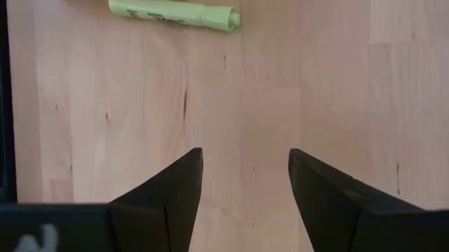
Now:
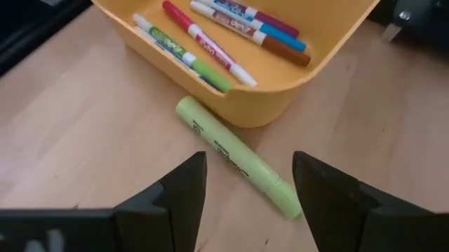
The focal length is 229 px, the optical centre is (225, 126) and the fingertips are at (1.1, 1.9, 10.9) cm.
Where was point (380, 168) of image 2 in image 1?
out of view
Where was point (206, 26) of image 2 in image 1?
out of view
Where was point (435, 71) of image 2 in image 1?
out of view
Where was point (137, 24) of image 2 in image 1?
out of view
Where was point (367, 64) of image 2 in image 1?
out of view
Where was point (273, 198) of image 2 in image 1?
[209, 24]
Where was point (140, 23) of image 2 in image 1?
out of view
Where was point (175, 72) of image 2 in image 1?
out of view
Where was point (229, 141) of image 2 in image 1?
[160, 5]
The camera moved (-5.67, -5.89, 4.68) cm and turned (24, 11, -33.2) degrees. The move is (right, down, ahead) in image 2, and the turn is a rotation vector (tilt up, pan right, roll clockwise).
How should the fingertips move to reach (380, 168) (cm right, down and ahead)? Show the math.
Match in image 1: out of view, so can't triangulate
Depth: about 17.9 cm
Right of the camera: about 12.3 cm
Down from the camera: about 3.3 cm
From the fingertips = (right, down, depth) - fingertips = (12.3, 3.3, 17.9) - (1.1, 1.9, 10.9) = (11.2, 1.4, 7.0) cm
Would closing now pinch that exact spot? no
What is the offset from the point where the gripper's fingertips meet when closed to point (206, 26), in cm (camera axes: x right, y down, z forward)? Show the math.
Match in image 1: out of view, so can't triangulate
Depth: about 23.3 cm
Right of the camera = (x - centre x) * depth / focal length = (206 - 225) * 23.3 / 229 = -1.9 cm
Down from the camera = (y - centre y) * depth / focal length = (26 - 126) * 23.3 / 229 = -10.2 cm
From the fingertips = (right, down, depth) - fingertips = (-1.9, -10.2, 23.3) - (1.1, 1.9, 10.9) = (-3.0, -12.1, 12.4) cm
Would closing now pinch that exact spot? no
